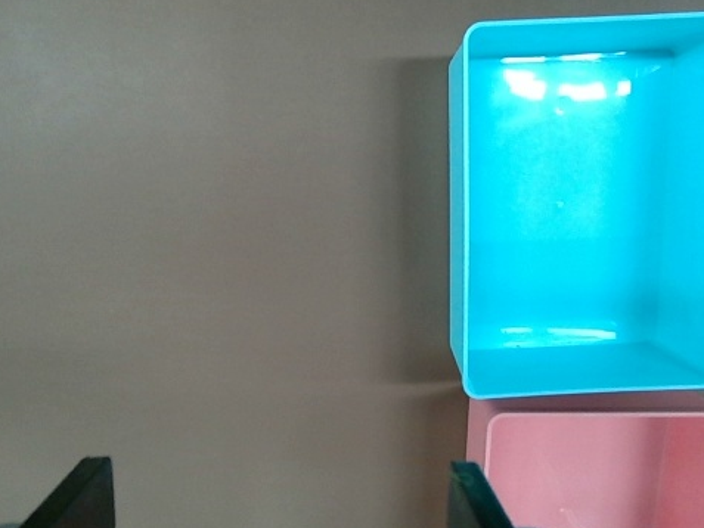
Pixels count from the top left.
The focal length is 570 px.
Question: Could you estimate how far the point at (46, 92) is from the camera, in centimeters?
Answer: About 54 cm.

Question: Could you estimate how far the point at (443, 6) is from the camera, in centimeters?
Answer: About 54 cm.

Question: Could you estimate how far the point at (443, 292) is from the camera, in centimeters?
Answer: About 60 cm.

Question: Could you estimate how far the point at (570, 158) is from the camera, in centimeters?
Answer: About 58 cm.

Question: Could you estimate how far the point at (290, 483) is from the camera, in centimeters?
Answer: About 63 cm.

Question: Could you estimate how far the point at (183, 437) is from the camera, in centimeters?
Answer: About 61 cm.

